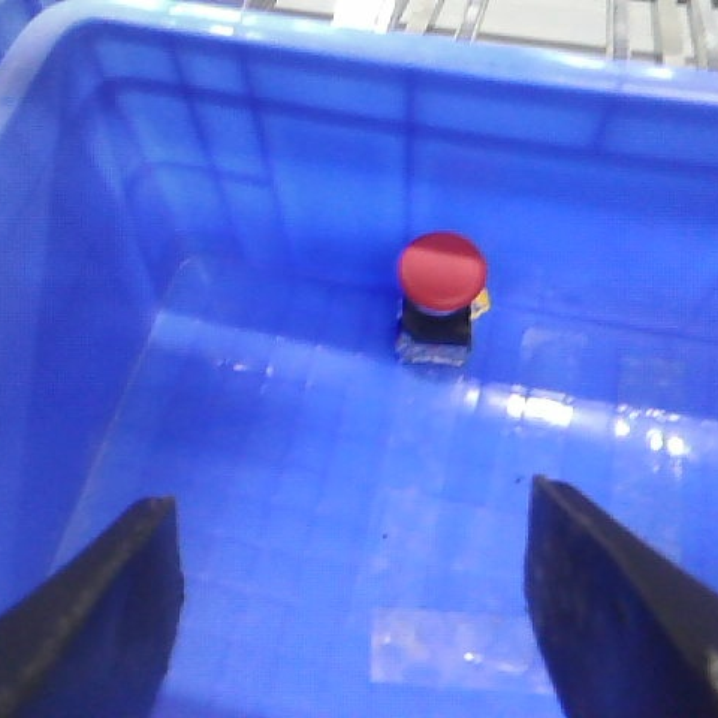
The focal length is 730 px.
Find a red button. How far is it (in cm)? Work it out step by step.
Location: (443, 268)
Edges: (412, 242), (471, 301)
Span in pixels = √((471 − 412)² + (301 − 242)²) = 83 px
Real span ≈ 3.6 cm
Depth = focal length × real span ÷ span in pixels = 730 × 3.6 ÷ 83 = 31.7 cm
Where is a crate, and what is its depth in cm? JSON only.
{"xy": [130, 295], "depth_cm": 36.3}
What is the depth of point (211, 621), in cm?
32.3
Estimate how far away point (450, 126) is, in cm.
27.1
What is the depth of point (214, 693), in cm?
31.0
